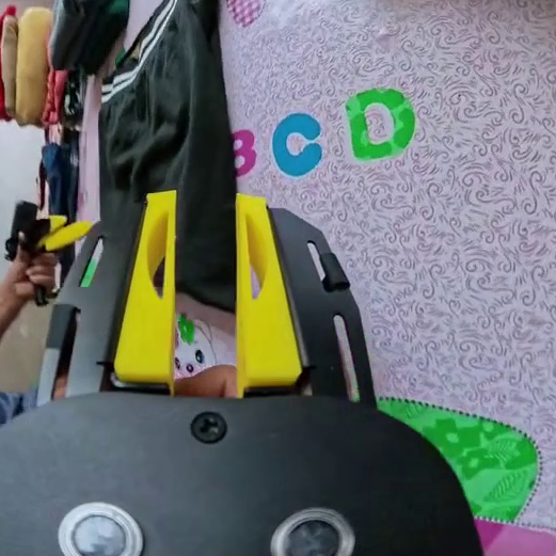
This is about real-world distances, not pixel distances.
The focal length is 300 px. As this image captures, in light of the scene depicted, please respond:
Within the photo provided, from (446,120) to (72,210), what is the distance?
1.052 meters

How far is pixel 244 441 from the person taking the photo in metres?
0.052

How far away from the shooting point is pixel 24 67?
563mm

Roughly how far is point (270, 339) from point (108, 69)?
790 mm

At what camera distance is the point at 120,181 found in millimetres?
386

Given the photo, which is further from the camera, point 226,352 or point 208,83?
point 226,352

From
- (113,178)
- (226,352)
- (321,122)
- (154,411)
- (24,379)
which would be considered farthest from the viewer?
(24,379)

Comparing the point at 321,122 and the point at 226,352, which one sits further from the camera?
the point at 226,352

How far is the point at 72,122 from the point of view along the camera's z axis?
769 mm

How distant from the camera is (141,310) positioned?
7.2 cm

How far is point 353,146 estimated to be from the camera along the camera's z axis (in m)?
0.178

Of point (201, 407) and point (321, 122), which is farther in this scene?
point (321, 122)

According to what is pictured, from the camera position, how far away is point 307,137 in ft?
0.654

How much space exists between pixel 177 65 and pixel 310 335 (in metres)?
0.310

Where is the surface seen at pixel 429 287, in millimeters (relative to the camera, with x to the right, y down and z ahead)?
(84, 9, 161)

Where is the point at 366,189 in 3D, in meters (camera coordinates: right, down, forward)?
(0.056, -0.051, 0.178)

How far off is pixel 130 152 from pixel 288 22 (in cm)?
26.9

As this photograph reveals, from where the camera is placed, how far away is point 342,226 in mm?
193

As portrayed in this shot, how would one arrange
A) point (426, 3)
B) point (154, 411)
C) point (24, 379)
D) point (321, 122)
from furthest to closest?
point (24, 379) → point (321, 122) → point (426, 3) → point (154, 411)

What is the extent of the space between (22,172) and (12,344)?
151.9 centimetres

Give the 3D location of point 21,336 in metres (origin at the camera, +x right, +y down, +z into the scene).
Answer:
(-2.121, 0.671, 1.976)

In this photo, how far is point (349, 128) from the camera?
0.581ft

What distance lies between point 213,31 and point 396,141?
9.24 inches
